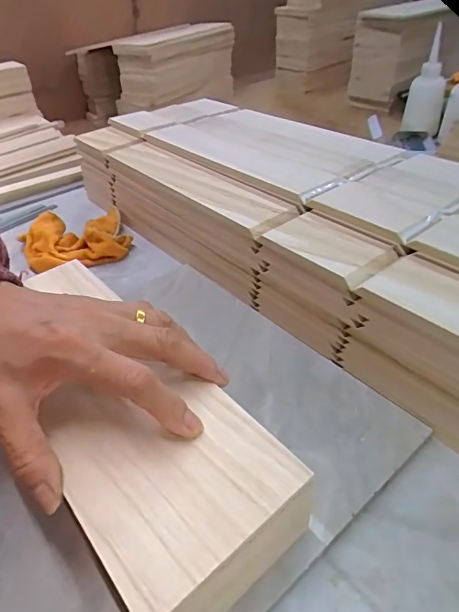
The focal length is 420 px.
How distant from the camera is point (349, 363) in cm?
34.5

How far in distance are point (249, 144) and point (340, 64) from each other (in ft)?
2.481

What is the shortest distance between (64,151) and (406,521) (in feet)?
2.399

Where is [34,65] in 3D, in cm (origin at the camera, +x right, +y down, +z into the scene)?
(-45.1, -55.5, 97.7)

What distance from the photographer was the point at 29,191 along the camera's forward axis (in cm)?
69.0

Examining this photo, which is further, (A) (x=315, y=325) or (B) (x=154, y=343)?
(A) (x=315, y=325)

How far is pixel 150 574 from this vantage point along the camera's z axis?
18.4 cm

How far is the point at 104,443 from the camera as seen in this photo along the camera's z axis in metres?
0.236

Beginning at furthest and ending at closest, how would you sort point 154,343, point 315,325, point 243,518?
1. point 315,325
2. point 154,343
3. point 243,518

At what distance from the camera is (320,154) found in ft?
1.508

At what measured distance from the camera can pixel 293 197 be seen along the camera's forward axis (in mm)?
388

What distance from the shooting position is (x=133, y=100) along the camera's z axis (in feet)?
2.980

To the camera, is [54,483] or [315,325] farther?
[315,325]

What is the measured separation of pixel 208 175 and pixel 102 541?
14.12 inches

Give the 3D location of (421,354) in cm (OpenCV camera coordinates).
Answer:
(12.4, 3.1, 27.4)

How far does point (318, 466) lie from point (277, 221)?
20.0 centimetres

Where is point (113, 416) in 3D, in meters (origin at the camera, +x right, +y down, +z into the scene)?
(-0.068, 0.064, 0.248)

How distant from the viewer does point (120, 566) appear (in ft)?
0.615

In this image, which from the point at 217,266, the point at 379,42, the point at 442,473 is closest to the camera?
the point at 442,473

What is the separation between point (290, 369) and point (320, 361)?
28 millimetres

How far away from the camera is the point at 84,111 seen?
1.023 meters

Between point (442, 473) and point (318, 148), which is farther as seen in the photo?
point (318, 148)

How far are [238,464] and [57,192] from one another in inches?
23.45
